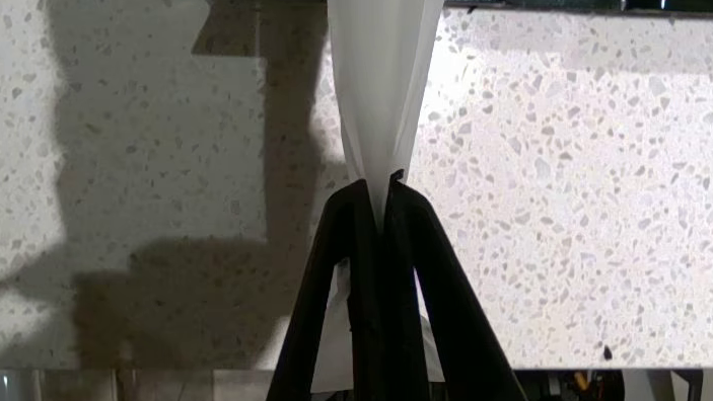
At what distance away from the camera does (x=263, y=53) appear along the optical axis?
0.237 m

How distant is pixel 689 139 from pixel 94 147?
222 millimetres

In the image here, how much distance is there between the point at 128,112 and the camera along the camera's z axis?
23.7 cm

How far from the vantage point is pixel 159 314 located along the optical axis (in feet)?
0.832

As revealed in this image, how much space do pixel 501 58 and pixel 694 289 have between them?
0.122 metres

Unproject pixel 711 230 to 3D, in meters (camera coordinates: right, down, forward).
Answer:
(0.137, 0.012, 0.264)

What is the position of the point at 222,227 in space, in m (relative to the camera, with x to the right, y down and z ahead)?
(-0.052, 0.010, 0.248)

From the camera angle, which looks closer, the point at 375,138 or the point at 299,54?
the point at 375,138

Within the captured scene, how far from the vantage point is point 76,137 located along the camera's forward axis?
0.237 metres

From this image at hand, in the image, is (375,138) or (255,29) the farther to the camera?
(255,29)

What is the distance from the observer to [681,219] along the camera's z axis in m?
0.262

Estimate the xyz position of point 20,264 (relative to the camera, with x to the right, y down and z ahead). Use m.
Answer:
(-0.130, 0.025, 0.245)

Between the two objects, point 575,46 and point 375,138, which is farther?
point 575,46

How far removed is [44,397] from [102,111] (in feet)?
1.298

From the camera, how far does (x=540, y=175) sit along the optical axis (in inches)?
10.00

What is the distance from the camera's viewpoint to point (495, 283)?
261 mm

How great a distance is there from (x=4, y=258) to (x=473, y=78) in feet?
0.619

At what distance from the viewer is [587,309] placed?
26.7cm

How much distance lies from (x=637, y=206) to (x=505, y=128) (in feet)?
0.201

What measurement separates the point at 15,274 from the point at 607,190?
229 mm

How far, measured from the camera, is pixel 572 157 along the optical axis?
9.99 inches
